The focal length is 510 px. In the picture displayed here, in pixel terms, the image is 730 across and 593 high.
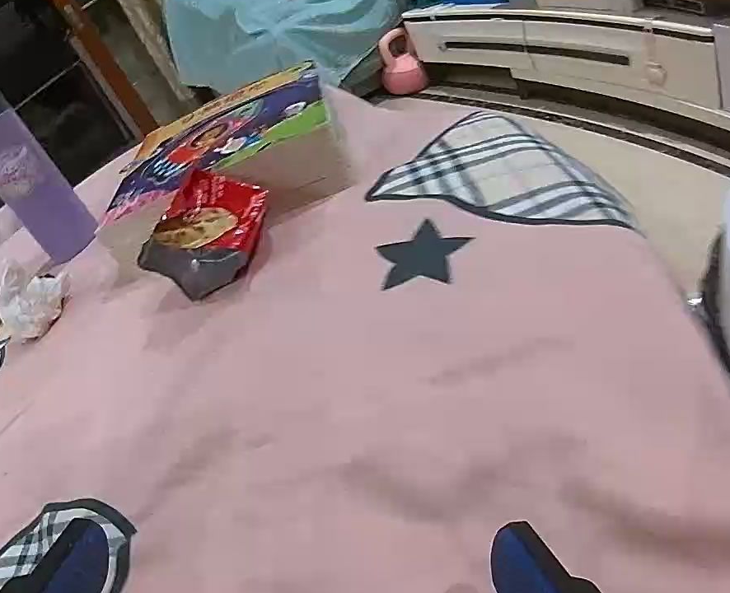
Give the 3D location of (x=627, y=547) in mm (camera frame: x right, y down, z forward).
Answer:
(73, 62, 110)

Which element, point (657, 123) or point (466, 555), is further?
point (657, 123)

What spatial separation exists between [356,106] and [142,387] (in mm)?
341

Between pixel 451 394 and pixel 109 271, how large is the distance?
31.2cm

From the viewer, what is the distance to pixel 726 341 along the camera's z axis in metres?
0.141

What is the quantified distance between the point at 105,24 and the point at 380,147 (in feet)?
8.535

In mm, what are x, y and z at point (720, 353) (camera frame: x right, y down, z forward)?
(120, 13, 138)

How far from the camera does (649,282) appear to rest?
0.173 metres

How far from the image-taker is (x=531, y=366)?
0.550 feet

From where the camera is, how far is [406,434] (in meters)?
0.166

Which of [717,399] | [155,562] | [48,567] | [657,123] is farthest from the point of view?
[657,123]

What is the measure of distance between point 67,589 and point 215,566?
8.0 centimetres

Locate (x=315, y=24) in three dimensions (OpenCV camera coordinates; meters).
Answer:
(-0.139, -0.979, 1.620)

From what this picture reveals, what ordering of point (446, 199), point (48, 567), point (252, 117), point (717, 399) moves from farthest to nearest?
point (252, 117) → point (446, 199) → point (717, 399) → point (48, 567)

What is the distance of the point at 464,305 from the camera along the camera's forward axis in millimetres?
203

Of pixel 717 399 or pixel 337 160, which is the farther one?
pixel 337 160

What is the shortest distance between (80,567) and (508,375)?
0.142 m

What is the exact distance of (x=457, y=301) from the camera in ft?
0.672

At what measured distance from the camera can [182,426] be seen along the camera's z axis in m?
0.205

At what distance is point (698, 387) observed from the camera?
132 millimetres

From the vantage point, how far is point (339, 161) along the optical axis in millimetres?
313

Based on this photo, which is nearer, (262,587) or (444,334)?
(262,587)

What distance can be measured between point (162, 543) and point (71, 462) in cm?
9.0
